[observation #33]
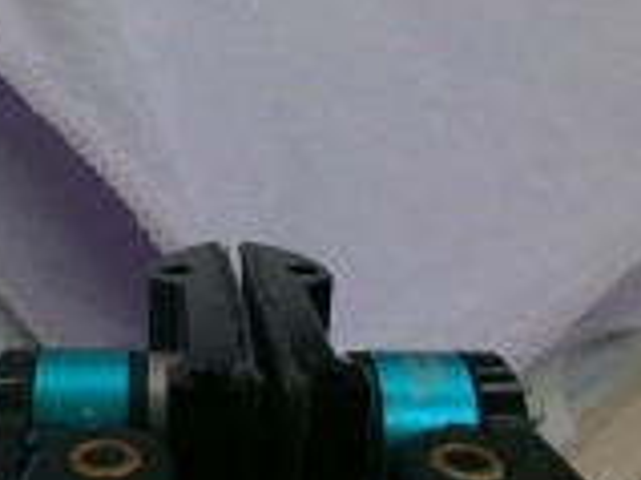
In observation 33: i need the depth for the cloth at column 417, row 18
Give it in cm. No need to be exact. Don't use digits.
twenty-seven centimetres
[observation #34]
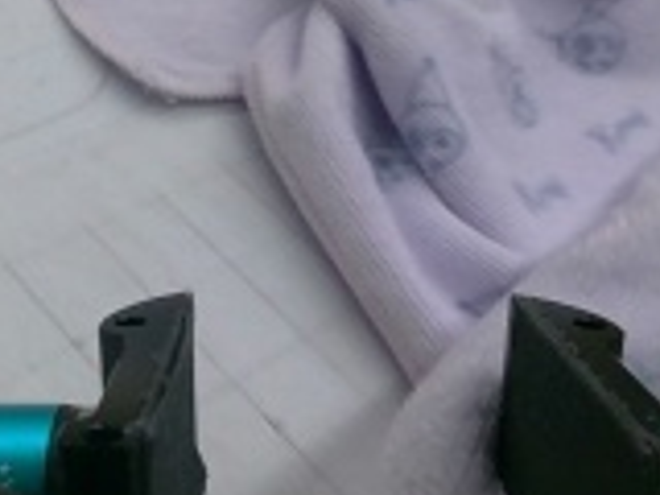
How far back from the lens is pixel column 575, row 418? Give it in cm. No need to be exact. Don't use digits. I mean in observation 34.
nine centimetres
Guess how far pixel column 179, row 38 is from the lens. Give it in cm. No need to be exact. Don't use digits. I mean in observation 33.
twenty-one centimetres
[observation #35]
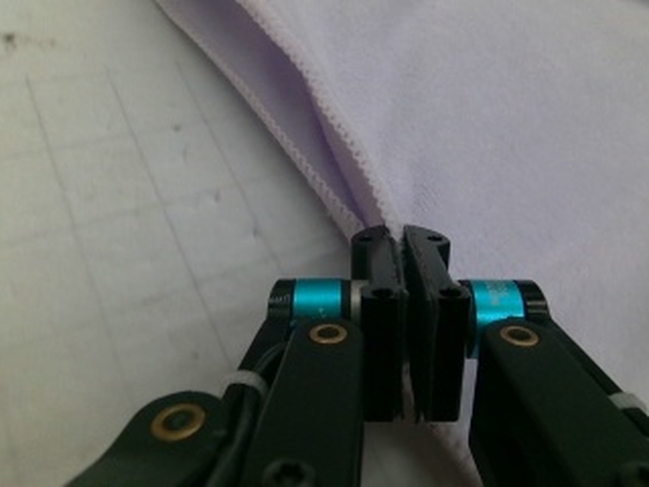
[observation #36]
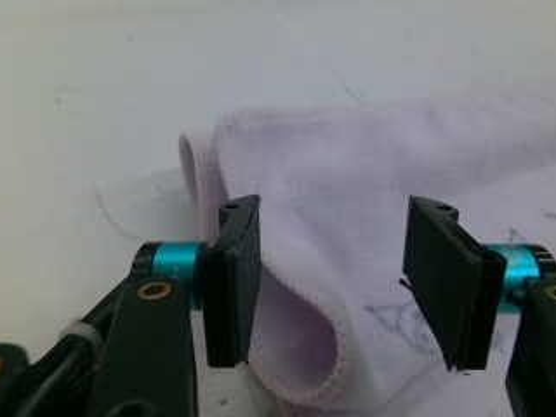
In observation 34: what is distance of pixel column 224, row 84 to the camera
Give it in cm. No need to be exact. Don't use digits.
twenty-three centimetres
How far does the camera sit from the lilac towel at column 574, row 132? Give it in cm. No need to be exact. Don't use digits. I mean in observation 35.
eighteen centimetres
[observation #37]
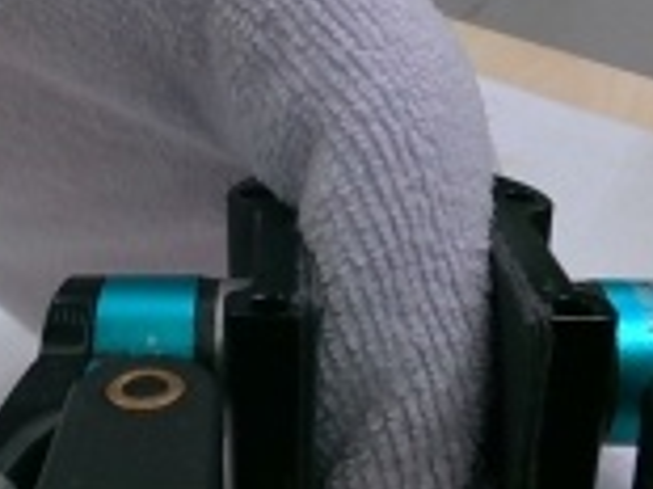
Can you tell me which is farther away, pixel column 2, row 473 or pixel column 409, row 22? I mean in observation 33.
pixel column 409, row 22
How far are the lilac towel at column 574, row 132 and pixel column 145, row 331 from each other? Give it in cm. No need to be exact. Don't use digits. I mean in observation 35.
eighteen centimetres
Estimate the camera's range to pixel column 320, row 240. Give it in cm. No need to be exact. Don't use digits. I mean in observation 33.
nineteen centimetres
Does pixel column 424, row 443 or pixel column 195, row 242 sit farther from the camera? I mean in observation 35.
pixel column 195, row 242
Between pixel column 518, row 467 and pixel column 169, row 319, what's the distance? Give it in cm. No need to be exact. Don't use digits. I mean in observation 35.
seven centimetres
